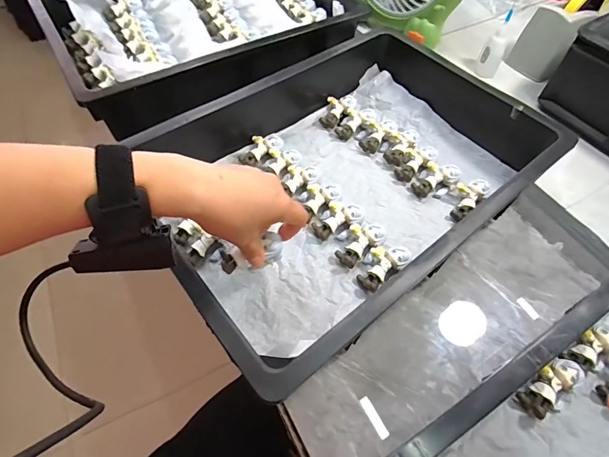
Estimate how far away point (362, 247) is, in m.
0.402
